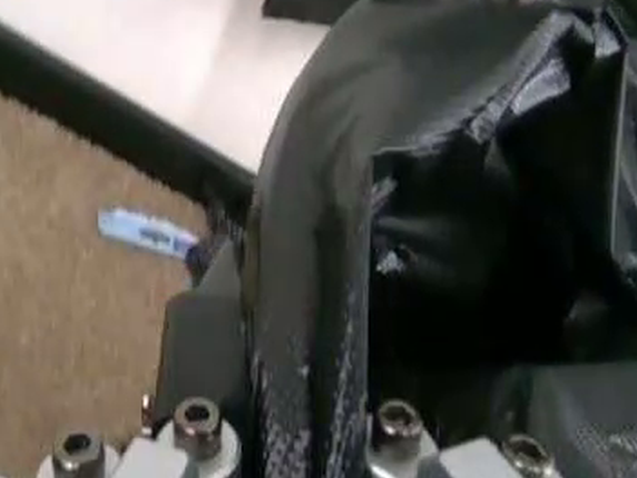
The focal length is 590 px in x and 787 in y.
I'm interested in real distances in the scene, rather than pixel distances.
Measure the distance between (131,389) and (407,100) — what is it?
1.267 feet

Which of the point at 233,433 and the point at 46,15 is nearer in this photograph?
the point at 233,433

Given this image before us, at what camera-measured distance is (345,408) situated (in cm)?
9.1

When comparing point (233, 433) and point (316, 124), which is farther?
point (316, 124)

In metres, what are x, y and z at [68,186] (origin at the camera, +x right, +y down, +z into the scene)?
(-0.214, -0.035, 0.479)

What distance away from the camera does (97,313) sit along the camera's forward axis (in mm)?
455

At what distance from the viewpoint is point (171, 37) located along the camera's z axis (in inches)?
18.11

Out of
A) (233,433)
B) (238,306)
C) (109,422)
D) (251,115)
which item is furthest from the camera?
(251,115)

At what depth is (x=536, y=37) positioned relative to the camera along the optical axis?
0.130 m

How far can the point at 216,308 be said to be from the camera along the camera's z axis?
0.111 meters

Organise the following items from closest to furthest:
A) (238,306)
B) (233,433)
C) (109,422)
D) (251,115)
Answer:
(233,433) → (238,306) → (109,422) → (251,115)

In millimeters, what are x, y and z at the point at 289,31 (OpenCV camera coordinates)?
(-24, -121, 470)

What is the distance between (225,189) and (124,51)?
0.143m

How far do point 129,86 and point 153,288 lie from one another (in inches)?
5.17

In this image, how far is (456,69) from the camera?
12.5 cm

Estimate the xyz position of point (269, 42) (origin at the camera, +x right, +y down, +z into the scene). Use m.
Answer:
(-0.040, -0.116, 0.474)

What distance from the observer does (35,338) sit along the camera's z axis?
412 mm

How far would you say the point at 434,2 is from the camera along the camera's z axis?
0.458ft

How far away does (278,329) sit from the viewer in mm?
98

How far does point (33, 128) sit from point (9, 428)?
19.9 cm

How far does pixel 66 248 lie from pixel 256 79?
190 millimetres

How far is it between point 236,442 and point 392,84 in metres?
0.063
